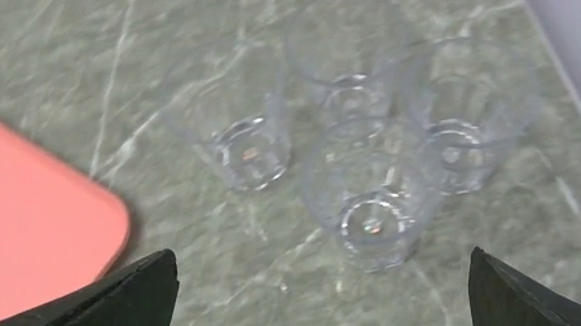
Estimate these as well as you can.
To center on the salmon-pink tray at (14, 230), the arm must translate left.
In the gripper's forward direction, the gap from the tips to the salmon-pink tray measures 0.16 metres.
